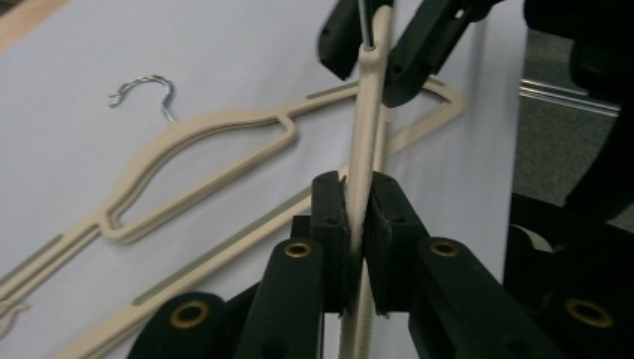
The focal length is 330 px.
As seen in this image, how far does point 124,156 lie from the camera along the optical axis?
261 millimetres

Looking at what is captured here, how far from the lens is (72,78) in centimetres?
31.0

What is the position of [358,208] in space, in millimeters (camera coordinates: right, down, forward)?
(11, 8, 88)

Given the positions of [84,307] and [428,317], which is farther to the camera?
[84,307]

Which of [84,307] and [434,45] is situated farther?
[84,307]

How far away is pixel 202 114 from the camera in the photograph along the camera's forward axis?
0.276m

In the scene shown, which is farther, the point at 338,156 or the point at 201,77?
the point at 201,77

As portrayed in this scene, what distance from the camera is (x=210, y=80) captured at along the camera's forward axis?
301mm

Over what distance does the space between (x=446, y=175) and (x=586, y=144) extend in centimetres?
108.2

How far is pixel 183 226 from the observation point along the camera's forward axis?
22.8 cm

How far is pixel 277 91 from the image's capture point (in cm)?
29.0

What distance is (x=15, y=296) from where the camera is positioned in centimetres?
20.6

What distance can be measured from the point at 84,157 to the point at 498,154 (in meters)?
0.328

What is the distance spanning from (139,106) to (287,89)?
0.133 metres

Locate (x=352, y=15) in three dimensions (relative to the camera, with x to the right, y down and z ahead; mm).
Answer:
(14, -66, 131)

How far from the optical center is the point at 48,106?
29.2 cm
